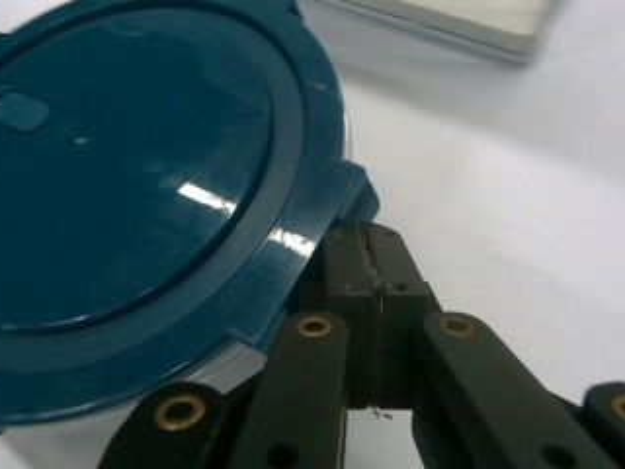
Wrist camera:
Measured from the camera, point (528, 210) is 16.8 cm away.
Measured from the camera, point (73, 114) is 14.8 cm away.
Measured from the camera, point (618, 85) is 18.5 cm away.
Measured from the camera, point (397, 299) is 7.8 cm away.
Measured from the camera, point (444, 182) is 17.9 cm away.
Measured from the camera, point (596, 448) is 4.6 cm away.
